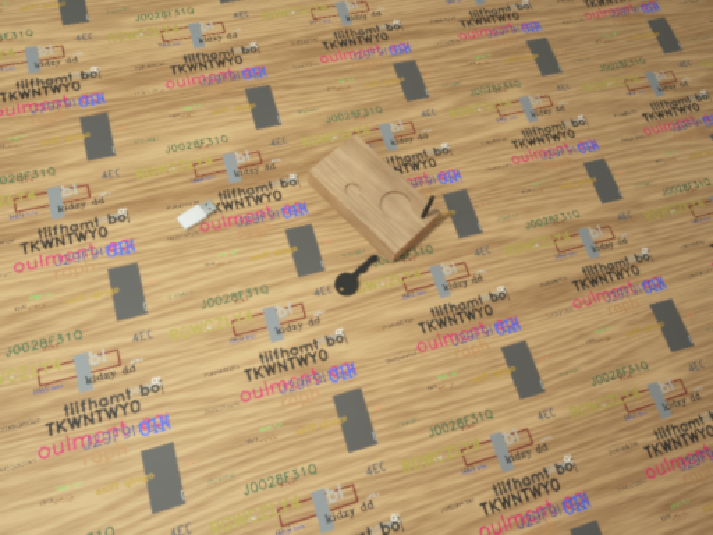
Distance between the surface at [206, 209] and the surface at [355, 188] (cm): 14
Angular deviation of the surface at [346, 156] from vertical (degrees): 90
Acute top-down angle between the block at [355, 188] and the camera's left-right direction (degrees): 45
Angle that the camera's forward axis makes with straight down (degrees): 22
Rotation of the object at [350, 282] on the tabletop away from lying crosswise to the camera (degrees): 54
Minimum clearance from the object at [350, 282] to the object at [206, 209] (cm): 13
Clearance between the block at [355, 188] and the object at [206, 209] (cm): 9
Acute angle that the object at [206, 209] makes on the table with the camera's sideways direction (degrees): 39
